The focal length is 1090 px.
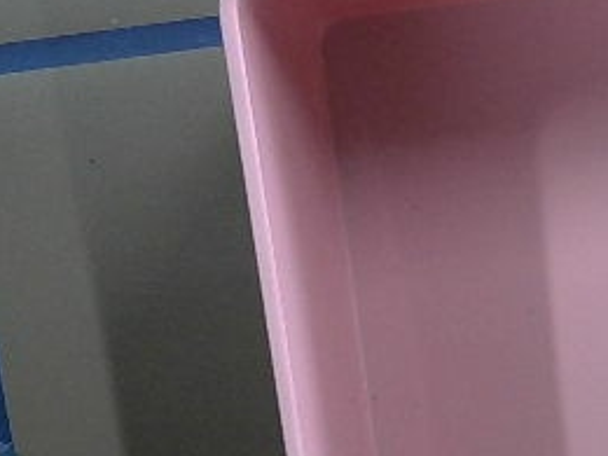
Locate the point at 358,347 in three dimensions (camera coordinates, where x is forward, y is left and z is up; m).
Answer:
(0.371, -0.019, -0.041)

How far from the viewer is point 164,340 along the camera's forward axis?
1.268 ft

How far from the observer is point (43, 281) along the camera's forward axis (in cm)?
39.0

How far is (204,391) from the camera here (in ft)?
1.268

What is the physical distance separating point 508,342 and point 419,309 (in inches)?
1.27

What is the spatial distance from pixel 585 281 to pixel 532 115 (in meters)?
0.059

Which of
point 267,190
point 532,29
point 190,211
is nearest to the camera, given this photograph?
point 267,190

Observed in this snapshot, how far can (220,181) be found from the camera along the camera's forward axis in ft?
1.235

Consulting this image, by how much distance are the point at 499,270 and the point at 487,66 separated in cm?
6.8

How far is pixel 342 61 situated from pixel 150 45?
6.5 centimetres

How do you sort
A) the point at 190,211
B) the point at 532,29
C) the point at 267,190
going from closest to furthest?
1. the point at 267,190
2. the point at 532,29
3. the point at 190,211

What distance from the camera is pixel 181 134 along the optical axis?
377 mm

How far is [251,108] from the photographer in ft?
0.874

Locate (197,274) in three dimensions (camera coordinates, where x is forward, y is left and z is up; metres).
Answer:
(0.382, 0.037, -0.016)

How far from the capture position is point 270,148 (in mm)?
280

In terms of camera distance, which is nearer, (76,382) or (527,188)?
(527,188)

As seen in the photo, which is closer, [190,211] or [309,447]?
[309,447]

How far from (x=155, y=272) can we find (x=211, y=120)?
5.6cm

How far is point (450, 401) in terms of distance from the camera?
369 millimetres

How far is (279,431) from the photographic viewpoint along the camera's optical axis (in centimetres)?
38.4

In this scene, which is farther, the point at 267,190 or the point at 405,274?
the point at 405,274

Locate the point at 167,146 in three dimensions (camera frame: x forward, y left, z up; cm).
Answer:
(37.8, 4.6, 2.8)

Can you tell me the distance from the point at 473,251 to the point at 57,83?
0.500ft
